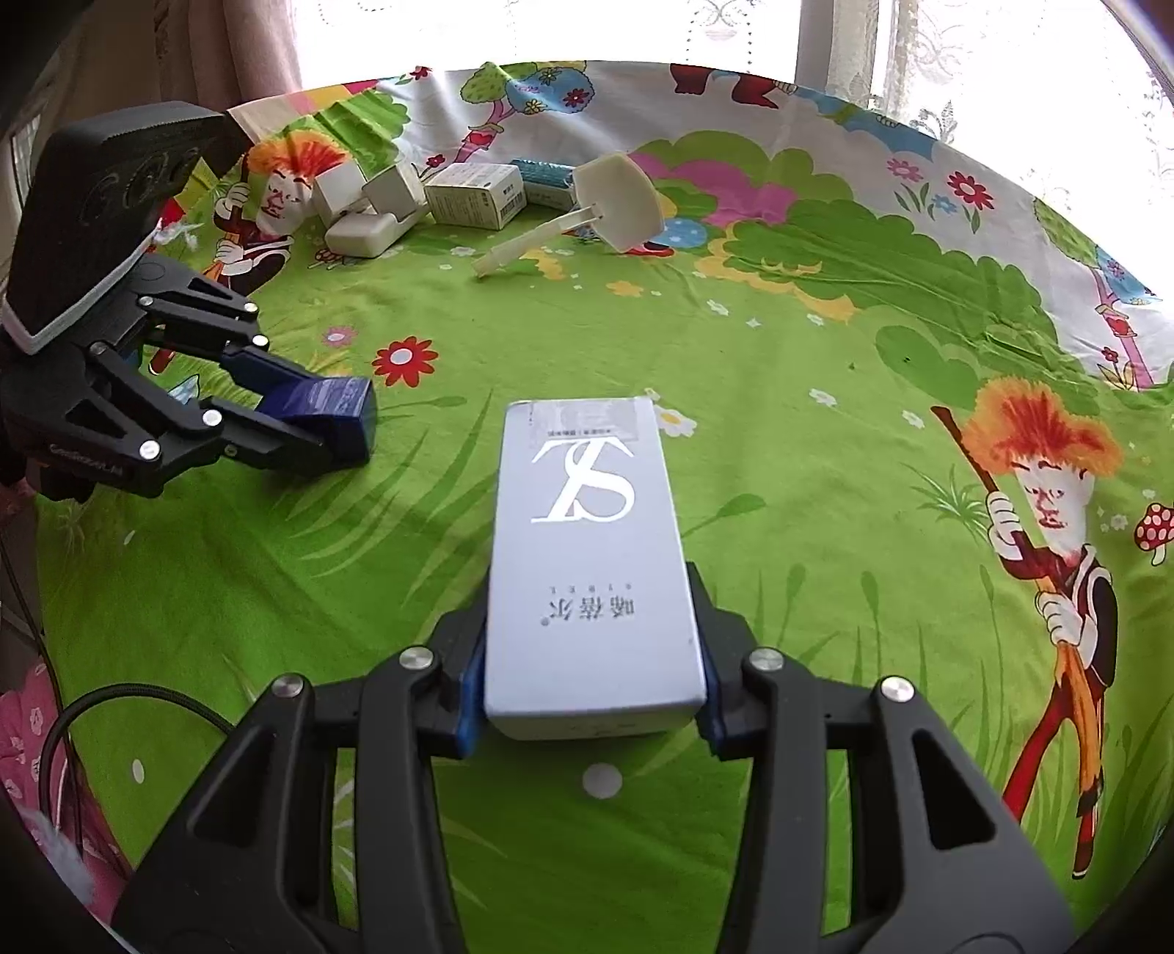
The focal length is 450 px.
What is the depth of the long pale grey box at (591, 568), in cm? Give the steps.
Actual span ≈ 4.1 cm
Edge pixels: (490, 572), (685, 565)
Span in the image = √((685 - 490)² + (572 - 565)²) = 195 px
Distance = focal length × actual span / span in the image = 450 × 4.1 / 195 = 9.5 cm
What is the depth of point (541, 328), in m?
0.215
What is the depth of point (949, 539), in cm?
13.4
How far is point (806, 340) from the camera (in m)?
0.211
